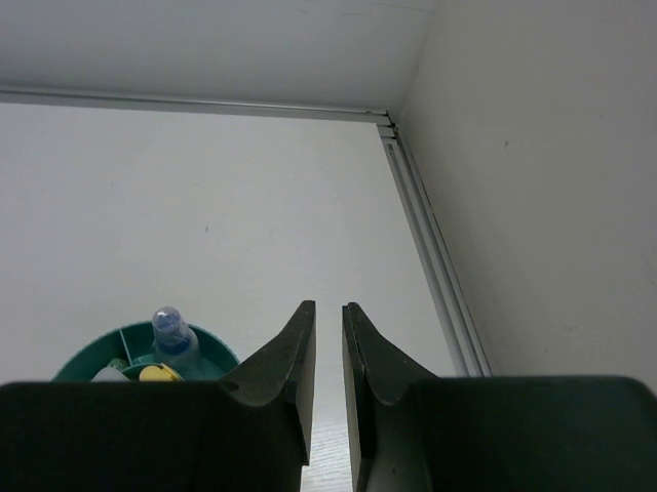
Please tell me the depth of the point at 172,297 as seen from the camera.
Approximately 439 millimetres.
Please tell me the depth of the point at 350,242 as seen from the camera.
Approximately 534 millimetres.
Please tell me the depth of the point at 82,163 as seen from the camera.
Approximately 510 millimetres.
